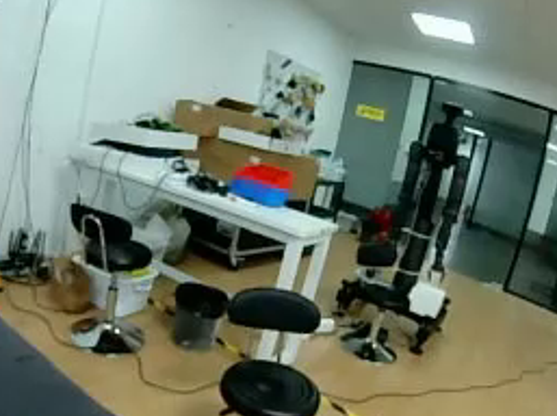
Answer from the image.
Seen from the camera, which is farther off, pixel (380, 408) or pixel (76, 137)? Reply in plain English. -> That would be pixel (76, 137).
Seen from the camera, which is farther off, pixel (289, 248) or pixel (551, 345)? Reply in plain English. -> That would be pixel (551, 345).
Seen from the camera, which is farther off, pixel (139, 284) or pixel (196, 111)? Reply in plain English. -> That would be pixel (196, 111).
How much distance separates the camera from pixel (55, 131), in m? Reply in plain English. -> Close to 2.44 m.
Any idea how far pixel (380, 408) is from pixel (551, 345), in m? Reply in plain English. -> It's about 2.25 m.
